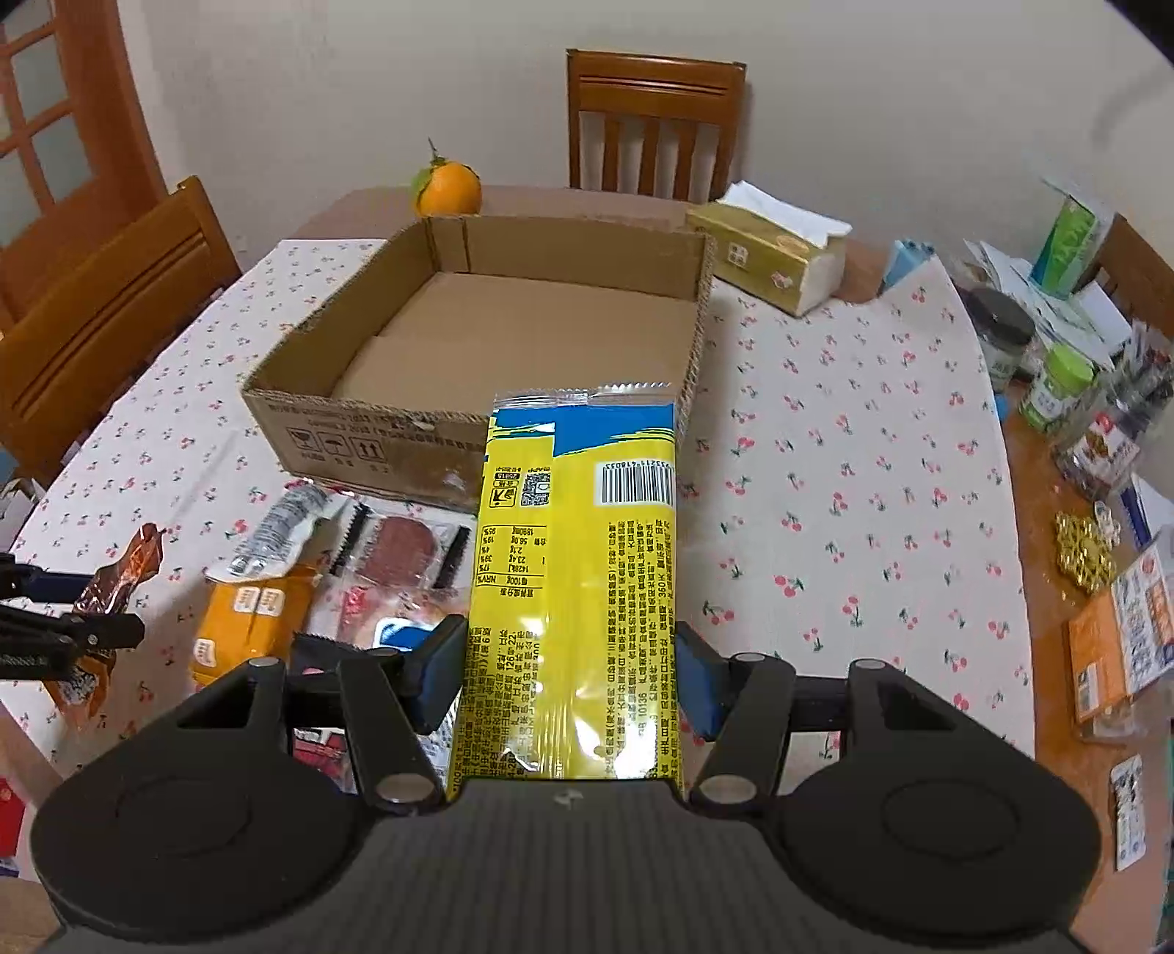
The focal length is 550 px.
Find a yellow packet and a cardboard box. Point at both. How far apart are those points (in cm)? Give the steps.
Yellow packet: pixel (573, 573), depth ≈ 14.3 cm
Cardboard box: pixel (352, 434), depth ≈ 27.7 cm
Offset across the image ≈ 13.1 cm
Depth offset = 27.7 - 14.3 = 13.4 cm
Total distance = √(offset across the image² + depth offset²) = √(13.1² + 13.4²) = 18.7 cm
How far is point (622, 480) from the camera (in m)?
0.15
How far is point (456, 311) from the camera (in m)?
0.42
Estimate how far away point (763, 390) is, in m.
0.37
